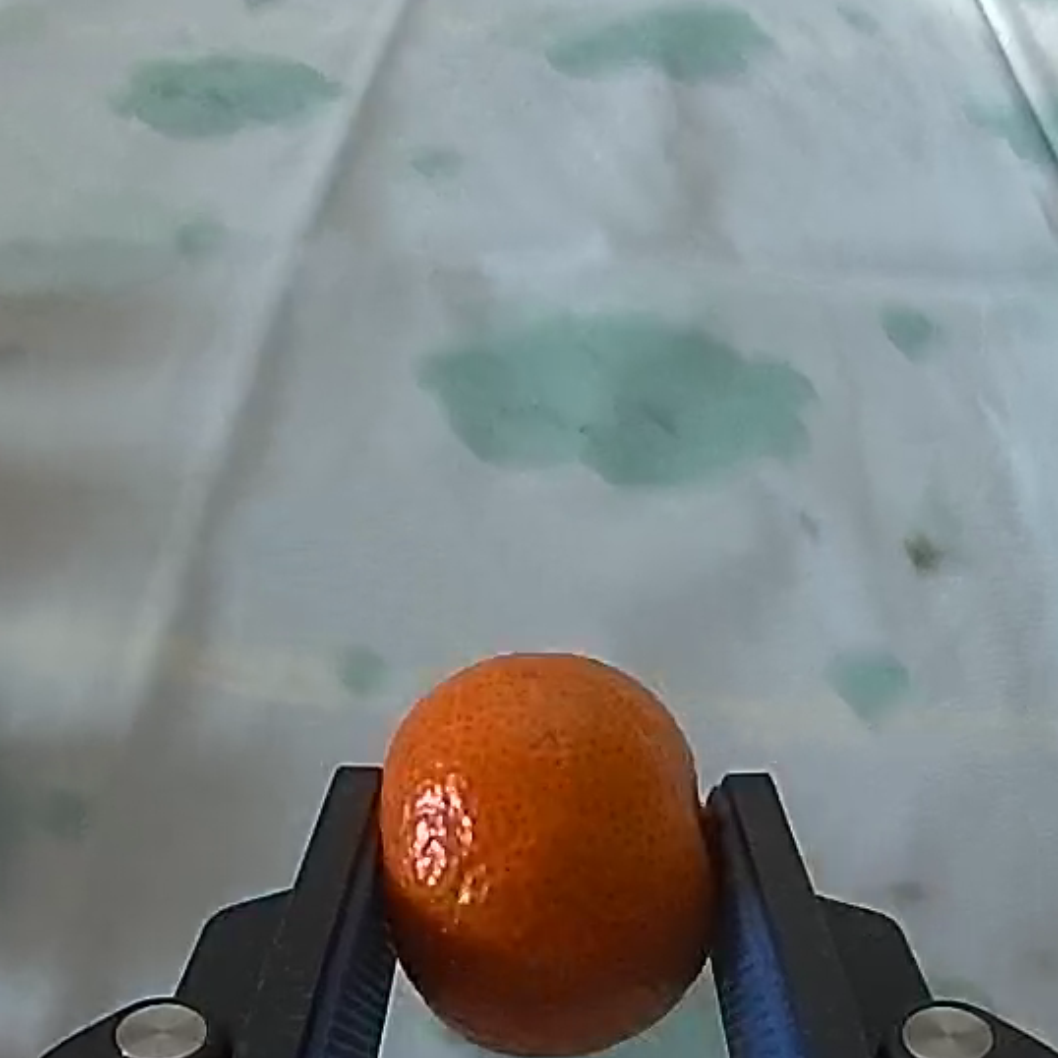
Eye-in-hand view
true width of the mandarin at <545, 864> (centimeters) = 2.8
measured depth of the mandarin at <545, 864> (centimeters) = 9.7
